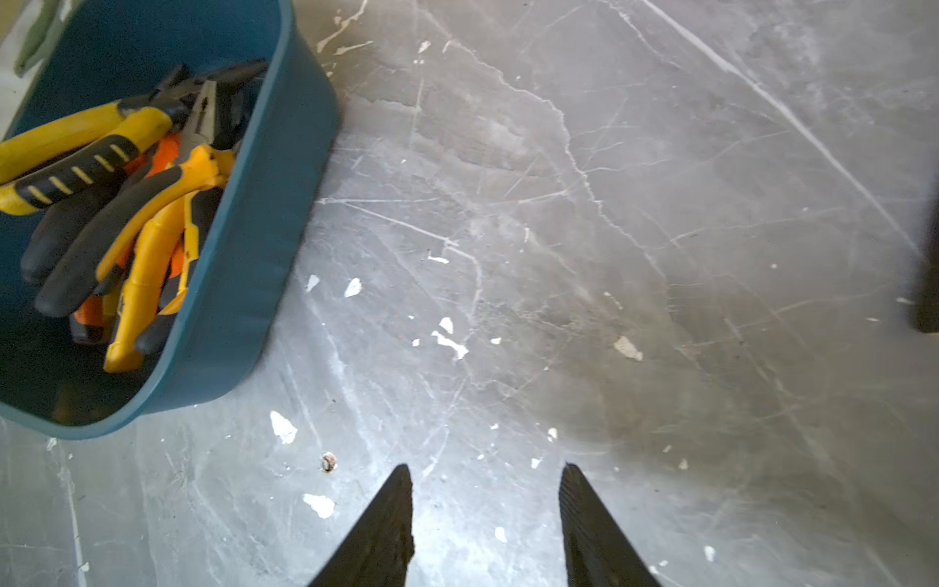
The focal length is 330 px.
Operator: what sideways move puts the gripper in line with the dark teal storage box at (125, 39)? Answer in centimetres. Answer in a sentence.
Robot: The left-right offset of the dark teal storage box at (125, 39) with respect to the end effector is 23.9cm left.
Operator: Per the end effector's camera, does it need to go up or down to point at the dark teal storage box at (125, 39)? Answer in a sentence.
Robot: In the wrist camera image, pointing straight at the dark teal storage box at (125, 39) requires the gripper to move up.
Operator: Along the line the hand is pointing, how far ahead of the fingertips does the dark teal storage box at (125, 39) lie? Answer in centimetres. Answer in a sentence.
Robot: Along the tool axis, the dark teal storage box at (125, 39) sits beyond the tool tip by 20.3cm.
